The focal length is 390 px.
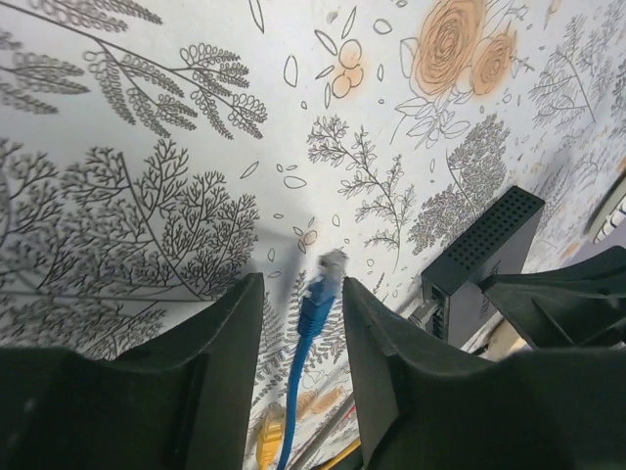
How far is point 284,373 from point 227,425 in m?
0.14

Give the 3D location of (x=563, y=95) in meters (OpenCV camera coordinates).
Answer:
(0.166, -0.092, 0.244)

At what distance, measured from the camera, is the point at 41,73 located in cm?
7.5

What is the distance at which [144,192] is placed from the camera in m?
0.10

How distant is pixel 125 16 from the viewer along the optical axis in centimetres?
7.8

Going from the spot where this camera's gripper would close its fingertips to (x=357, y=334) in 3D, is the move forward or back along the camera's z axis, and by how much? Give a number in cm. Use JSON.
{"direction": "back", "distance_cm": 4.6}

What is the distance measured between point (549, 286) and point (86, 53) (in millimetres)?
299

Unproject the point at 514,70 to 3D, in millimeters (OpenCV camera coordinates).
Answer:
(103, -82, 187)

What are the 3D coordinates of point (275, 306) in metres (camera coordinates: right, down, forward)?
(-0.014, 0.031, 0.175)

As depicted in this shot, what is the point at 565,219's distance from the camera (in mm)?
468

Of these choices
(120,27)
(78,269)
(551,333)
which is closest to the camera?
(120,27)

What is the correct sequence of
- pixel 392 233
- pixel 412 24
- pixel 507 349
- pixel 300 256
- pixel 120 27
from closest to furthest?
pixel 120 27 → pixel 412 24 → pixel 300 256 → pixel 392 233 → pixel 507 349

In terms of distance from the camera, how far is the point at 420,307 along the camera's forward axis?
27.2 centimetres

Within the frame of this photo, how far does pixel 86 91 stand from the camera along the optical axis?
0.08 meters

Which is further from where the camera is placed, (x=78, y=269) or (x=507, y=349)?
(x=507, y=349)

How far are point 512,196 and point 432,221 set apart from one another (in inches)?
3.56

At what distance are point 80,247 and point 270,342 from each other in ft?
0.36

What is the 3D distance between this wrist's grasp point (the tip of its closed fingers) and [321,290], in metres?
0.04

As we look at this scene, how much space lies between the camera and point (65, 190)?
9.0 centimetres

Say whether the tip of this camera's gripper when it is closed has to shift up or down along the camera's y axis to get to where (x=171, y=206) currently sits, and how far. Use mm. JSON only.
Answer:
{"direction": "up", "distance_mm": 27}

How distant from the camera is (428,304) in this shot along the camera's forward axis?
271 mm

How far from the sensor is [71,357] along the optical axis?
0.03 metres

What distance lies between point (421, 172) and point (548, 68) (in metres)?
0.10

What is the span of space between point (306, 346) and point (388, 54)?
13.9 cm

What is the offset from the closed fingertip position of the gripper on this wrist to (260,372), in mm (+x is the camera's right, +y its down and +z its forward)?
(-22, 52, 52)

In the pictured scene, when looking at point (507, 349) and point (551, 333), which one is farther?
point (507, 349)
